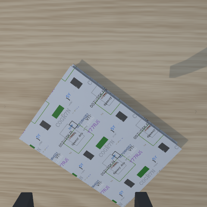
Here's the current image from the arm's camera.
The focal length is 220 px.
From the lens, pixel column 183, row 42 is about 0.28 metres away.
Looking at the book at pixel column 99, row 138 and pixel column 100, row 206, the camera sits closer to the book at pixel column 99, row 138.
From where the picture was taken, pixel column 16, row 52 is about 0.29 metres away.
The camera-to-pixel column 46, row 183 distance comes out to 0.35 metres.
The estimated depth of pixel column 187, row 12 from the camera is 0.27 metres.
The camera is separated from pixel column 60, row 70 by 0.29 metres.
